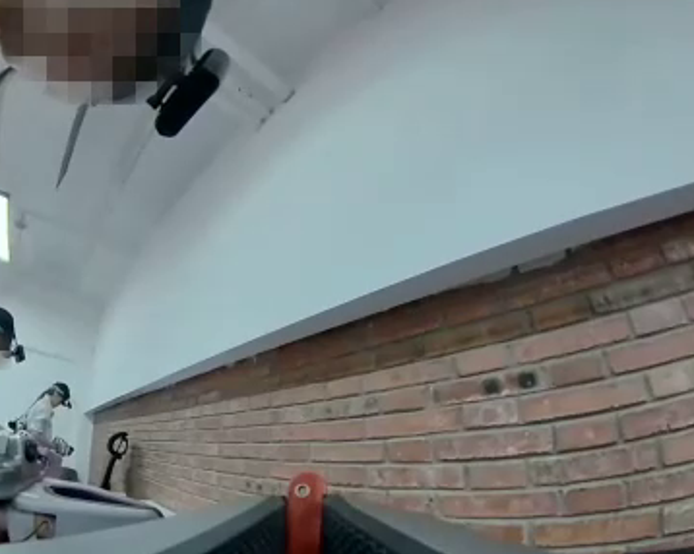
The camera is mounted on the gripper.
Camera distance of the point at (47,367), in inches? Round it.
98 inches
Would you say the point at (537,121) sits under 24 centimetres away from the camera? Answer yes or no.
no
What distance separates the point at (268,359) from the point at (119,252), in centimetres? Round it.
295 centimetres
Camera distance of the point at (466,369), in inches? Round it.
23 inches
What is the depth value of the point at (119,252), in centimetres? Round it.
275 centimetres
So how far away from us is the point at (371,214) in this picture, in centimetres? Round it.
74 centimetres
